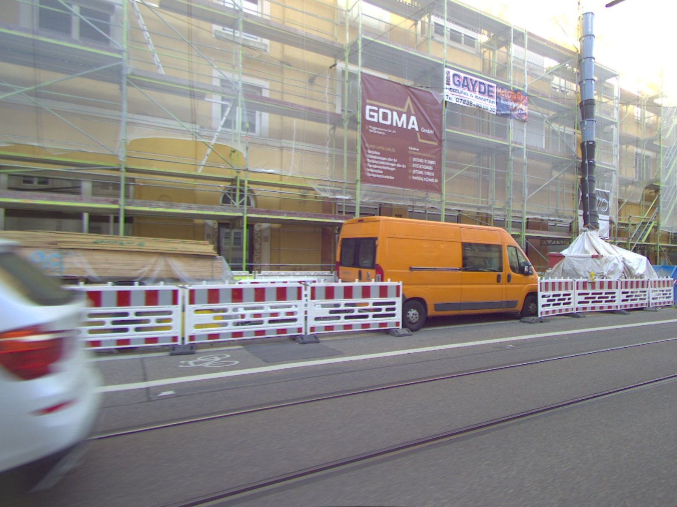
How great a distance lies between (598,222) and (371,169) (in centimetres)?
1130

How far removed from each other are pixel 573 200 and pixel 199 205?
13.9m

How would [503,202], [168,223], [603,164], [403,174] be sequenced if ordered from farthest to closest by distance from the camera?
1. [603,164]
2. [503,202]
3. [403,174]
4. [168,223]

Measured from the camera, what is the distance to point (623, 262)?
1319 cm

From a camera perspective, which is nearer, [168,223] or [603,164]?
[168,223]

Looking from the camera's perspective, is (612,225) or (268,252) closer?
(268,252)

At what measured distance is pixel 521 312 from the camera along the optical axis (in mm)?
10890

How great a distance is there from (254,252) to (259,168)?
92.1 inches

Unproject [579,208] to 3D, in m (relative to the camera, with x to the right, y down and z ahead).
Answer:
(9.74, -1.76, 16.26)

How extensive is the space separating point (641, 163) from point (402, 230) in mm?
21139

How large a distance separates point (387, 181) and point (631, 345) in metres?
7.21

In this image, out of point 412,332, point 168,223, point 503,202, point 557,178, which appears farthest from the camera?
point 557,178

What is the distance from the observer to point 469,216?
14.5 meters

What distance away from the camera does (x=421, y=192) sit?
14890 millimetres

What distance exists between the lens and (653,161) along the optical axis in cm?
1915

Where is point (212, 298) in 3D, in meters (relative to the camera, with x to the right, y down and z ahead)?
(-2.17, 0.75, 7.34)

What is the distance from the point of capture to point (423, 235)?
9.24 meters

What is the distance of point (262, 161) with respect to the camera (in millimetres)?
12343

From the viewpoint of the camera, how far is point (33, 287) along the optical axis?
10.8 feet

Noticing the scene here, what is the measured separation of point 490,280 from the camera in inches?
402

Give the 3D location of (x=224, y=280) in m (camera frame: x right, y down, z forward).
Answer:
(-2.62, 0.60, 9.78)

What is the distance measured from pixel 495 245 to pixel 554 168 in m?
10.5
